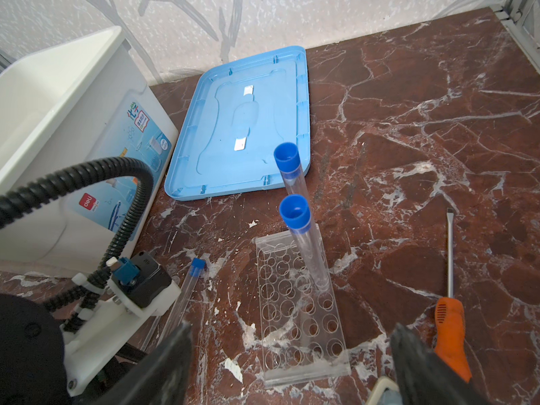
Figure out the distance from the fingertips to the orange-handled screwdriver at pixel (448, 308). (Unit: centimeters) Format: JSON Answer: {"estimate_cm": 18.4}
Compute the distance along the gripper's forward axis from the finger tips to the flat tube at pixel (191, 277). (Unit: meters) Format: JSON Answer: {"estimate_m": 0.170}
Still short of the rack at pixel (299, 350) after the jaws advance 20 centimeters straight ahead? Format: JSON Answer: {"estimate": false}
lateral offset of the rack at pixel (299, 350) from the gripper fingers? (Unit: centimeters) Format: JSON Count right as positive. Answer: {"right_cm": 1.3}
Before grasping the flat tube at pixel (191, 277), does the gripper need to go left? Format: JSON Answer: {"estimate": true}
